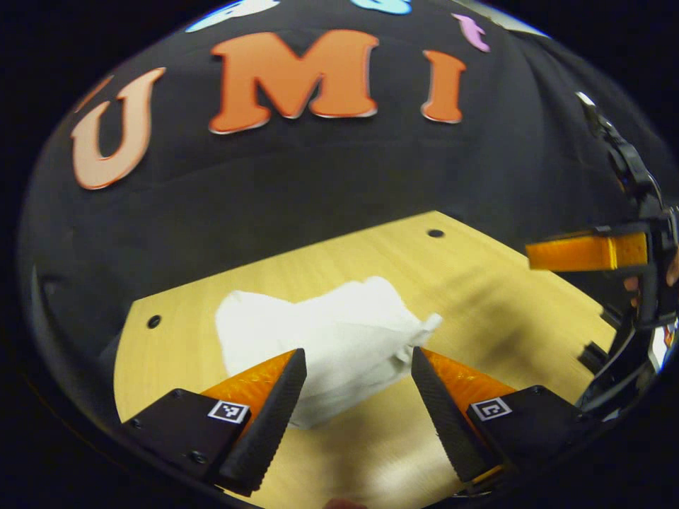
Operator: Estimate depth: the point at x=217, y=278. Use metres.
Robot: around 0.500 metres
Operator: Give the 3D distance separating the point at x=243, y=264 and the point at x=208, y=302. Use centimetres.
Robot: around 13.4 centimetres
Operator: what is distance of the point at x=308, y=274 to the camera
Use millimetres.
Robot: around 485 millimetres
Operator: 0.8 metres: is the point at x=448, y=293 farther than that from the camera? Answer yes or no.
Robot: no
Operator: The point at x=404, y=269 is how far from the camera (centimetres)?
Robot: around 45.6 centimetres
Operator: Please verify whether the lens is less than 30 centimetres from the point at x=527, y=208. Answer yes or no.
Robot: no
